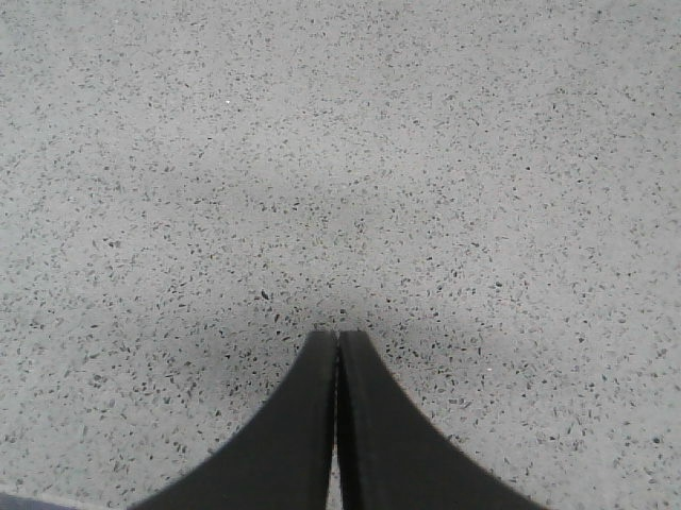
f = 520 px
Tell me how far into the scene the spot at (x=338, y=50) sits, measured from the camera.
34 centimeters.

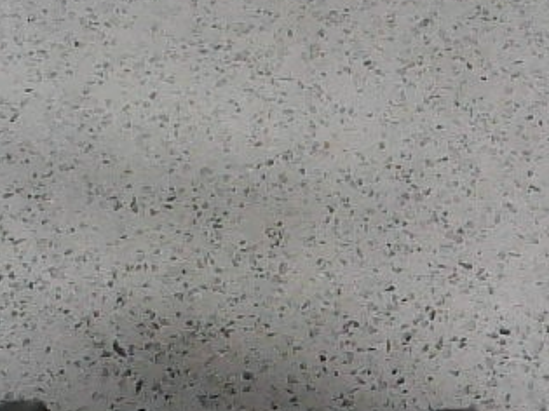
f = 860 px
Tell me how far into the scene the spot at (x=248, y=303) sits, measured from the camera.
27 centimeters.

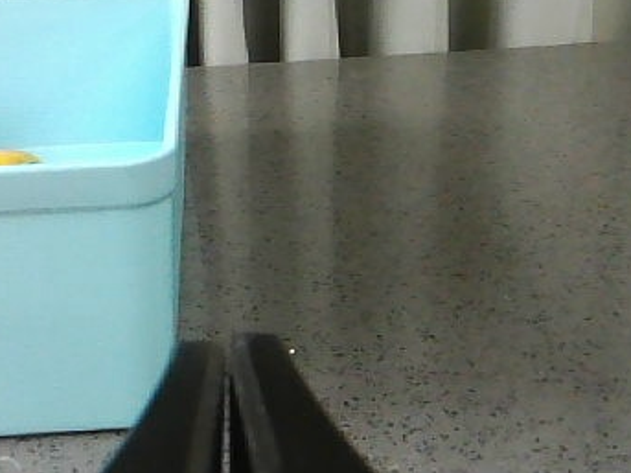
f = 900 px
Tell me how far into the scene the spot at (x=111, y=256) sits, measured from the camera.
28 centimeters.

